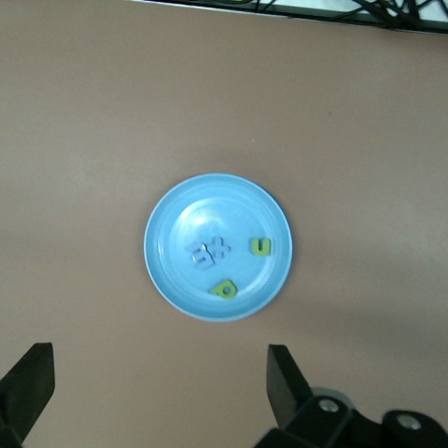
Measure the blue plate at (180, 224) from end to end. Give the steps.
Actual size ≈ 20.0 cm
Opposite edges: (144, 247), (292, 247)
Apparent size = 292 − 144 = 148 px
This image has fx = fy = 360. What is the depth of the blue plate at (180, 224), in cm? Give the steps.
Depth = focal length × actual size ÷ apparent size = 360 × 20.0 ÷ 148 = 48.6 cm
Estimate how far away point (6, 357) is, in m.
0.570
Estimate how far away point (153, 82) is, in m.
0.518
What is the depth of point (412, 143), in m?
0.469
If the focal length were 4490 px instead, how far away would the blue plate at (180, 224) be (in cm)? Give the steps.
Depth = focal length × actual size ÷ apparent size = 4490 × 20.0 ÷ 148 = 606.8 cm
